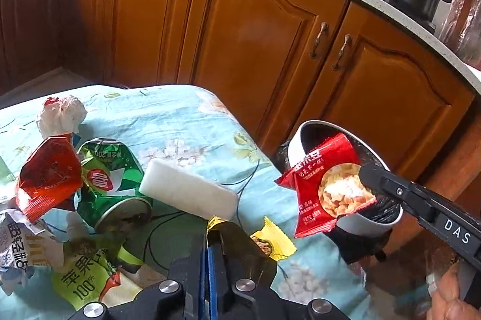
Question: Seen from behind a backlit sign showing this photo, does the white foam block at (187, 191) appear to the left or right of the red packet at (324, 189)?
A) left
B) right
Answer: B

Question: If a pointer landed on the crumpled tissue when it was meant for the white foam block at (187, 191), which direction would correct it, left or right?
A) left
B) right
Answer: B

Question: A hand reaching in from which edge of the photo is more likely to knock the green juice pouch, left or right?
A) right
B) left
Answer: B

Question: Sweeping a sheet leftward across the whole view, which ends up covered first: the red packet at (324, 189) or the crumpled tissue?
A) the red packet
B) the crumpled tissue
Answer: A

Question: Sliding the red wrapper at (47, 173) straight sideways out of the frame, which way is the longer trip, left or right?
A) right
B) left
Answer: A

